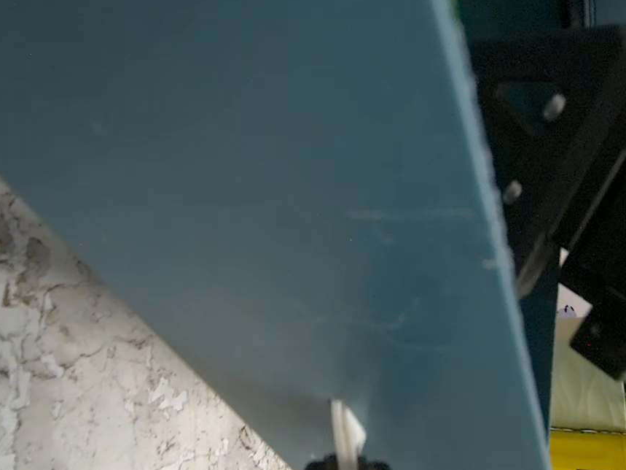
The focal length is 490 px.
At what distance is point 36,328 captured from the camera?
14.4 centimetres

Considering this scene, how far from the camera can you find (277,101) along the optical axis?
48 millimetres

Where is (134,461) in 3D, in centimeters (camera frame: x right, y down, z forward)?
(-5.9, 7.0, 17.1)

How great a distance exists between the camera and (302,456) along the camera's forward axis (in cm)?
12.4

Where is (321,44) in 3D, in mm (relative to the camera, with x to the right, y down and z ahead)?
(1, -16, 43)

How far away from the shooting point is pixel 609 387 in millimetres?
422

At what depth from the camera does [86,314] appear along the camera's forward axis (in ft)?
0.519

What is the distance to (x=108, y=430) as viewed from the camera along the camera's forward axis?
16.3cm

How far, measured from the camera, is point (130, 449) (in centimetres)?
17.0

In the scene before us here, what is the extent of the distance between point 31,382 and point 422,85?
0.141 metres

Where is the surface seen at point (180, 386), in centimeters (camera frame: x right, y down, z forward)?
(-4.9, 5.3, 19.1)

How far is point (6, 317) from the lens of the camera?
0.451ft

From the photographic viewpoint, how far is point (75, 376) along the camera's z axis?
154 millimetres
